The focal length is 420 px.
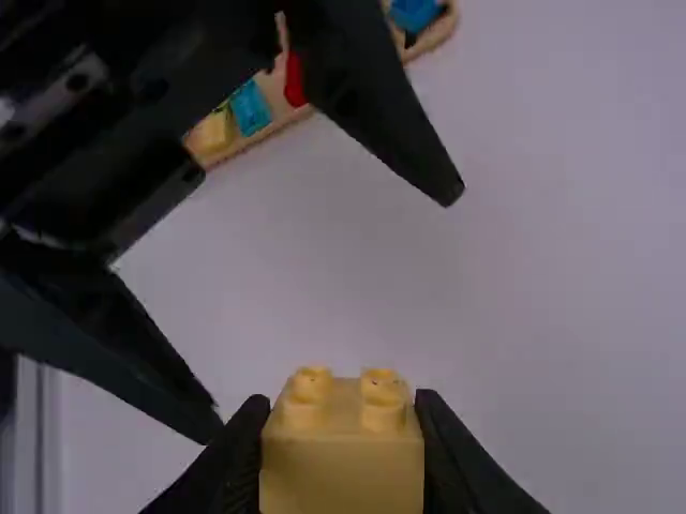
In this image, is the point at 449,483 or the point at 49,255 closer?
the point at 449,483

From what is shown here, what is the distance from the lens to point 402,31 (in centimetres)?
41.0

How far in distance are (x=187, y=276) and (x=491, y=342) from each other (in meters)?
0.28

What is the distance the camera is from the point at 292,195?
0.40m

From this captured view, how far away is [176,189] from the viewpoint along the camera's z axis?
5.69 inches

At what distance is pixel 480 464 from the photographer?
6.2cm

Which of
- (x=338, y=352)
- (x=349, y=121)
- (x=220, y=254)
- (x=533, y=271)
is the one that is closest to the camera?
(x=349, y=121)

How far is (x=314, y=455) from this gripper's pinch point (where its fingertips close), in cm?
1.9

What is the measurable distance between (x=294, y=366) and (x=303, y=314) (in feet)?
0.14

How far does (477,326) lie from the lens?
1.006 ft

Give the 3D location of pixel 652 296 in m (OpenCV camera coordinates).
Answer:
(0.206, 0.023, 0.279)

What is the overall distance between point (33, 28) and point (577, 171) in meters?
0.34

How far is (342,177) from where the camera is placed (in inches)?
15.12

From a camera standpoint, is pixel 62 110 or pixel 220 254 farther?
pixel 220 254

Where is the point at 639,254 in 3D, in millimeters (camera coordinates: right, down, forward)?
(205, -5, 289)

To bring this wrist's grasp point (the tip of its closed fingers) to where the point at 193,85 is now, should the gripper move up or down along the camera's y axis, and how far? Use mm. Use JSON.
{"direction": "up", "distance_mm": 84}

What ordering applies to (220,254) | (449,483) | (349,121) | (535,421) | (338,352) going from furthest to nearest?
1. (220,254)
2. (338,352)
3. (535,421)
4. (349,121)
5. (449,483)

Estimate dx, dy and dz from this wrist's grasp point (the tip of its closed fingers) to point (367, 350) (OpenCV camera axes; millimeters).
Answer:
(17, 34, 231)

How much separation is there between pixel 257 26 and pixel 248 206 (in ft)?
0.98

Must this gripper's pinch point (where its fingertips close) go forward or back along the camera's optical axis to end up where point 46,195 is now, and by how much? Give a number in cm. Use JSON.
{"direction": "forward", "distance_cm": 2.2}

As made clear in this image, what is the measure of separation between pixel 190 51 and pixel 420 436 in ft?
0.34

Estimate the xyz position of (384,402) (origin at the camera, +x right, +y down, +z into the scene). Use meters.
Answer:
(0.008, 0.028, 0.083)

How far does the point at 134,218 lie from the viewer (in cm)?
13.9

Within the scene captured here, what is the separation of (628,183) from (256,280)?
0.30 m

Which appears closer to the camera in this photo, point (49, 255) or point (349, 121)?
point (49, 255)

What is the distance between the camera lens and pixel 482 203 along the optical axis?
335 mm

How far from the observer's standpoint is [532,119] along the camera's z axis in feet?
1.14
